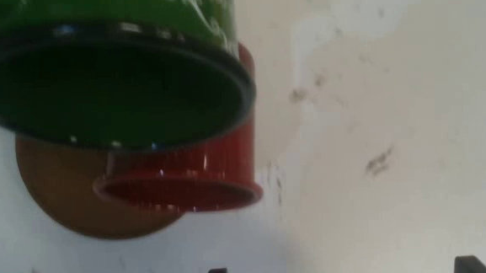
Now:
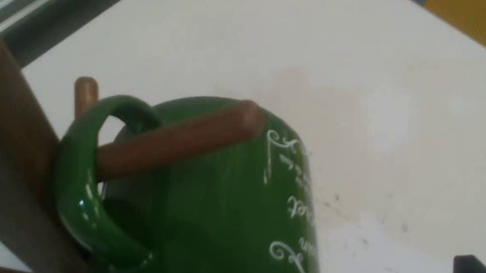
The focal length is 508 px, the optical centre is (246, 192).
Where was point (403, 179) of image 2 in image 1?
out of view
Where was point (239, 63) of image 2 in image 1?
out of view
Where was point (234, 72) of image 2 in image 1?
out of view
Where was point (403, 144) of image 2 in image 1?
out of view
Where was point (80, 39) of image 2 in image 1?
out of view
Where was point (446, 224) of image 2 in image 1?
[431, 12]
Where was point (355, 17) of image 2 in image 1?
out of view
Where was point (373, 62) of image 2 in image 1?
out of view
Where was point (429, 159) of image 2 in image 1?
out of view
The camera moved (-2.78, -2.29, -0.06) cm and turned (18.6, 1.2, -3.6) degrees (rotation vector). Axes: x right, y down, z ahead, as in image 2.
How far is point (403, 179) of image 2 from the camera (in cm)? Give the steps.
Match in image 1: out of view, so can't triangulate
Estimated depth ≈ 45.0 cm
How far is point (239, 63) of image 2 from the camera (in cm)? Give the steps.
Match in image 1: out of view, so can't triangulate
Estimated depth ≈ 49.7 cm
